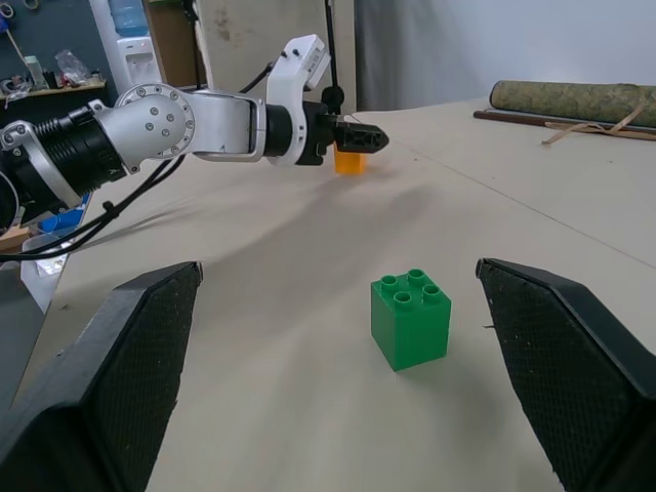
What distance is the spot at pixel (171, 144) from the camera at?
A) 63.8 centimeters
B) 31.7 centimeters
B
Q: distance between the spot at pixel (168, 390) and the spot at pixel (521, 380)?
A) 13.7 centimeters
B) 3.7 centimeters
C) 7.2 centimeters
C
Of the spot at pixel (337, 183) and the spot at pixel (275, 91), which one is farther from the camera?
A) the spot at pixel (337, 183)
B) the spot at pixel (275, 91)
A
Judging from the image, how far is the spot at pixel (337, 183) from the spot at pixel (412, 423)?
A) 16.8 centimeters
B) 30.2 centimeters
B
